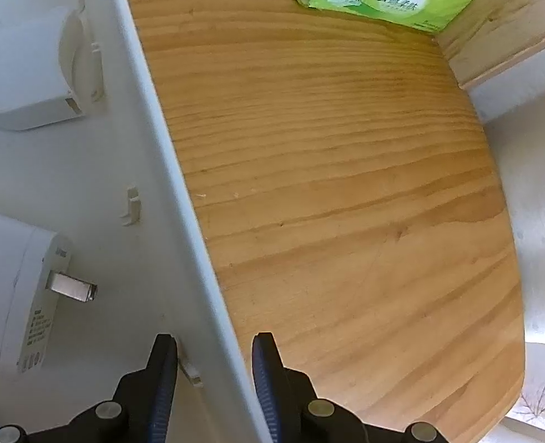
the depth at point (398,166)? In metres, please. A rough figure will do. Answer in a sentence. The depth of point (398,166) is 0.25m.
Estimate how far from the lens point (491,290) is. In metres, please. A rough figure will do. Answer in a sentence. Measured from the camera, point (491,290) is 0.27m away.
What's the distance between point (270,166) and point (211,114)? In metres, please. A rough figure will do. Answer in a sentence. The actual distance between point (270,166) and point (211,114) is close to 0.05m.
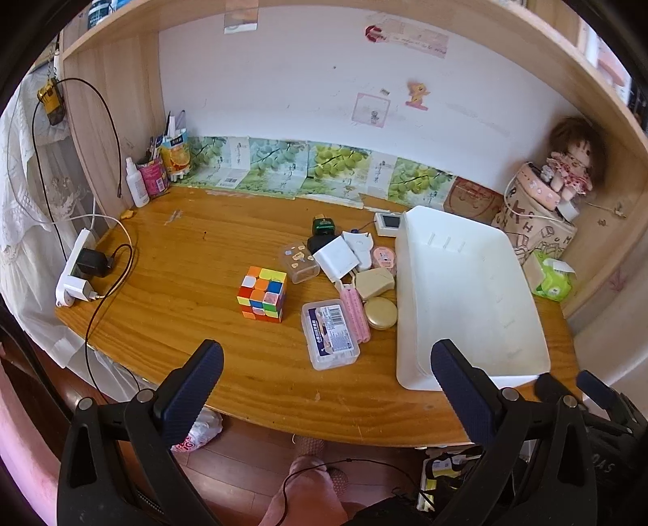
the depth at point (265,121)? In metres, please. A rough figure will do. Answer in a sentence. The depth of point (265,121) is 0.51m.
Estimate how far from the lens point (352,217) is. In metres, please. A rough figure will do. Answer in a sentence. Measured from the camera, point (352,217) is 0.53m away.
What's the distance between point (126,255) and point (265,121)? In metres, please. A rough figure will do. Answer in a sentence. The actual distance between point (126,255) and point (265,121) is close to 0.44m.
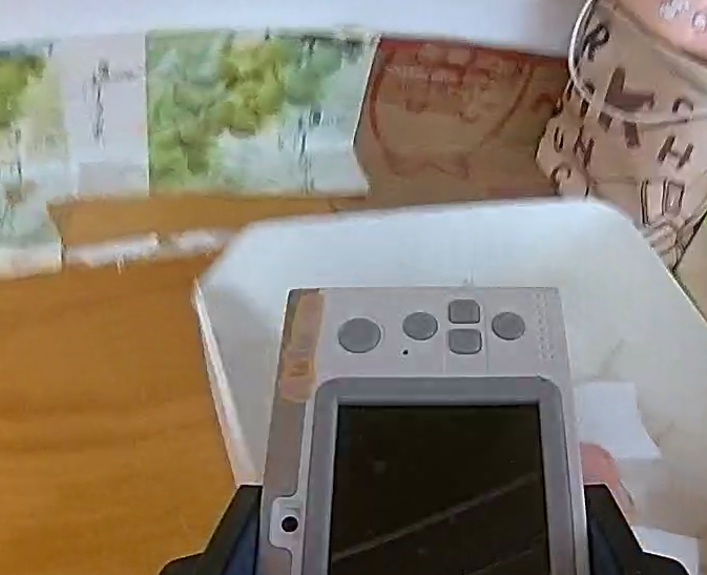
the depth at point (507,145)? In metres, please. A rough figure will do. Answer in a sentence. The depth of point (507,145) is 0.54m.
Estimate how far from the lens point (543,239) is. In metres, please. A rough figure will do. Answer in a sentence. Measured from the camera, point (543,239) is 0.36m away.
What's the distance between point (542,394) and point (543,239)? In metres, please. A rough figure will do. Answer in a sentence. The actual distance between point (542,394) and point (543,239) is close to 0.27m.
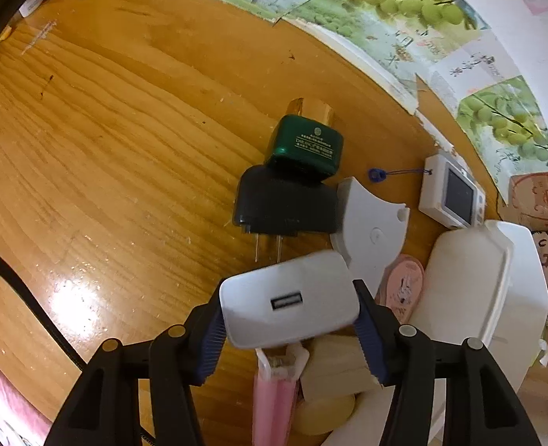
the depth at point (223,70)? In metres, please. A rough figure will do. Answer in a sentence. The depth of point (223,70) is 0.15m.
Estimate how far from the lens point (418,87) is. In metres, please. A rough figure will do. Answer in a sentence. Measured from the camera, point (418,87) is 0.19m away.
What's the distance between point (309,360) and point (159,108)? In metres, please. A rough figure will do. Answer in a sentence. The actual distance between point (309,360) and point (159,108) is close to 0.19m.
